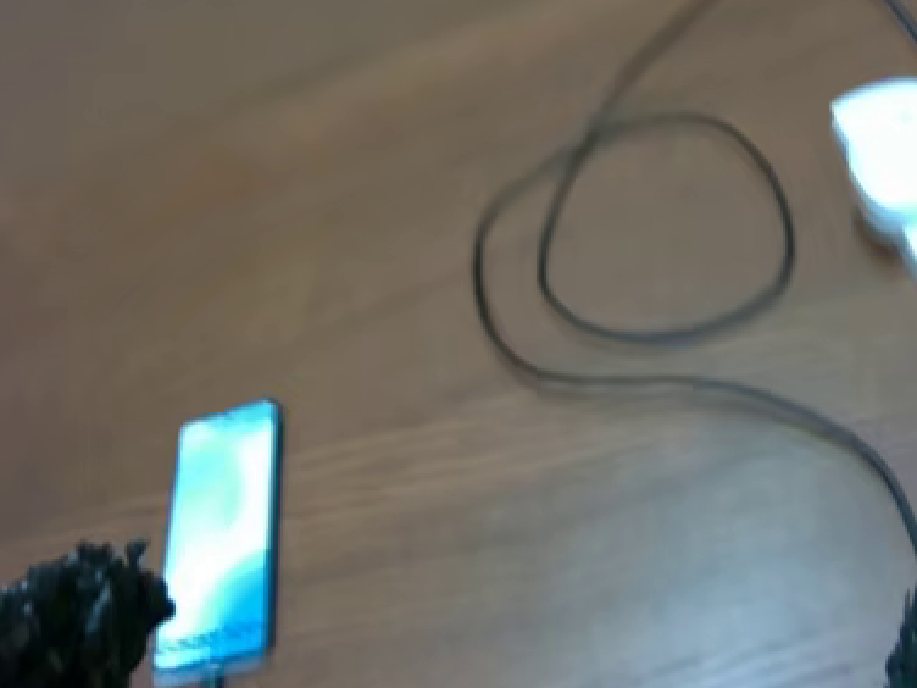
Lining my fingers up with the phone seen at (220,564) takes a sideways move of 186 mm to the left.
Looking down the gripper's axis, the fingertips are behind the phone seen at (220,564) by 289 mm.
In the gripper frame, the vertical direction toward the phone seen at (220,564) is down.
